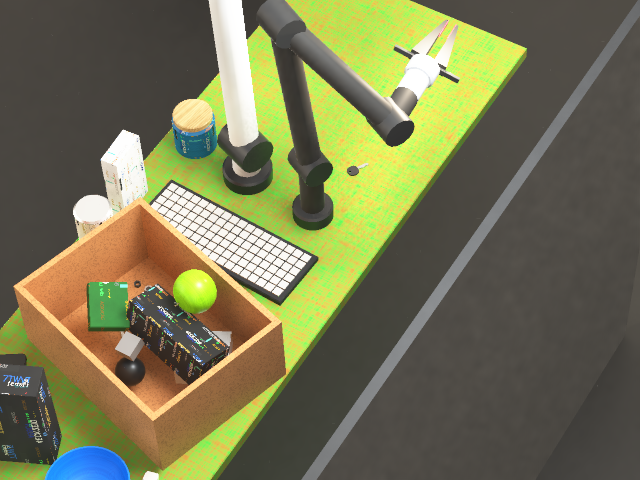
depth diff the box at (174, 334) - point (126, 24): -6.0 ft
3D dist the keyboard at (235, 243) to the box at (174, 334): 1.1 ft
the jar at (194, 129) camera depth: 12.5 ft
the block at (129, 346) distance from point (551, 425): 3.9 ft
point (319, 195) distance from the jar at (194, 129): 1.0 ft
